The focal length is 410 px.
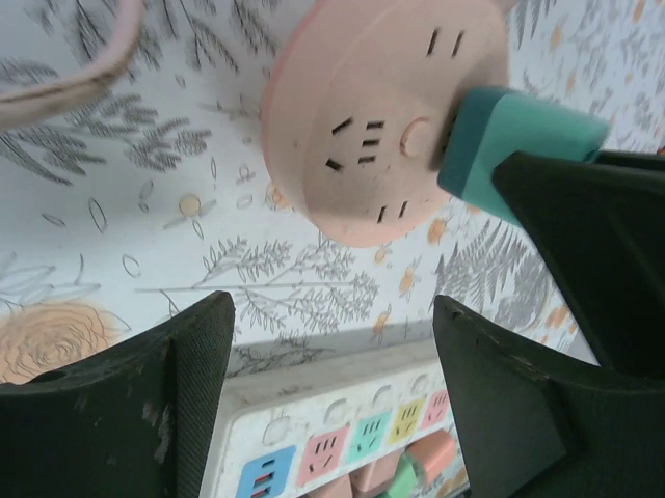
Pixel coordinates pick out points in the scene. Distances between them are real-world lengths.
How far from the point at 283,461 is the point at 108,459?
17.4cm

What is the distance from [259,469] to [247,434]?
0.030 meters

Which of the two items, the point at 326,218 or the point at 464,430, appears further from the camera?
the point at 326,218

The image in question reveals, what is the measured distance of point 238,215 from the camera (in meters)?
0.188

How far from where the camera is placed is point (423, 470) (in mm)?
374

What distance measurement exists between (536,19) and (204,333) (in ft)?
1.039

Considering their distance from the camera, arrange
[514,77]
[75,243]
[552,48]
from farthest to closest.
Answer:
1. [552,48]
2. [514,77]
3. [75,243]

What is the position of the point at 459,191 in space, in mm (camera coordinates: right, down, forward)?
(51, -23, 157)

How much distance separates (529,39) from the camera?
0.293m

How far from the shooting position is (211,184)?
0.174 m

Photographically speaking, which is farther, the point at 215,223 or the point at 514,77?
the point at 514,77

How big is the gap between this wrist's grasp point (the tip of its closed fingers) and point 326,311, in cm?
10.3

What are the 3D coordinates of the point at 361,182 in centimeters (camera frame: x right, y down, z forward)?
(1.2, -2.5, 14.9)

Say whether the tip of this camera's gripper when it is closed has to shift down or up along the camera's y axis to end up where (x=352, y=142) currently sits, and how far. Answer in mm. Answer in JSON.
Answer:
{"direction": "up", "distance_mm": 54}

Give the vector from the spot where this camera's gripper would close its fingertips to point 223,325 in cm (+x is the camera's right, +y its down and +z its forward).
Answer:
(-3.6, 0.7, -1.3)

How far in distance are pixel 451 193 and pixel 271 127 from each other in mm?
76

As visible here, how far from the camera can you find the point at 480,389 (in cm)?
9.9

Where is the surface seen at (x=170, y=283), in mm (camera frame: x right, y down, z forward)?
(-69, 15, 178)

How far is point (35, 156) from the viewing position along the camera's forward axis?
132 millimetres

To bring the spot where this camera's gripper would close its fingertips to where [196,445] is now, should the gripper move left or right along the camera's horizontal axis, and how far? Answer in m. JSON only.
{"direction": "left", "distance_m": 0.037}

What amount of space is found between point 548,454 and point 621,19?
0.465 metres

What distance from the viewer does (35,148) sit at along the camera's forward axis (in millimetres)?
131

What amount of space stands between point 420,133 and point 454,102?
1.9 cm

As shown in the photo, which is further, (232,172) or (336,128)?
(232,172)

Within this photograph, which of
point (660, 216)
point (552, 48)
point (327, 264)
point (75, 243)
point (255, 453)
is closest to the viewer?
point (660, 216)

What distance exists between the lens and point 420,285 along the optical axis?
1.012ft

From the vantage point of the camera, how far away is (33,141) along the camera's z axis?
13.0 cm
